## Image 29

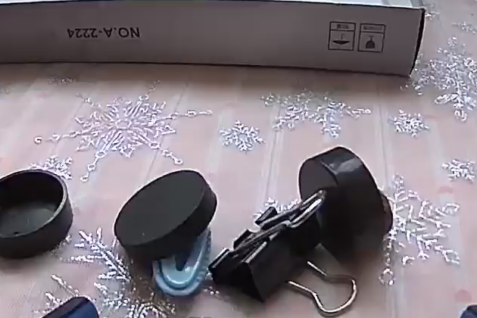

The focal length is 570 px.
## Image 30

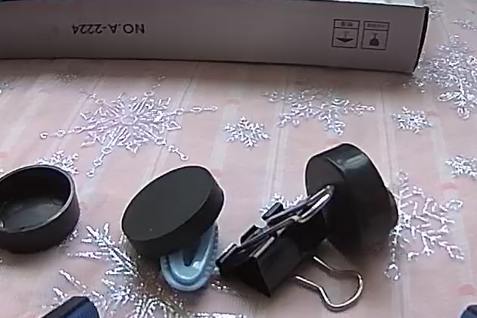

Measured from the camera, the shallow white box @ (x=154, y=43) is 0.264m away.
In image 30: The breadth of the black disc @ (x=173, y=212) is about 0.032m.
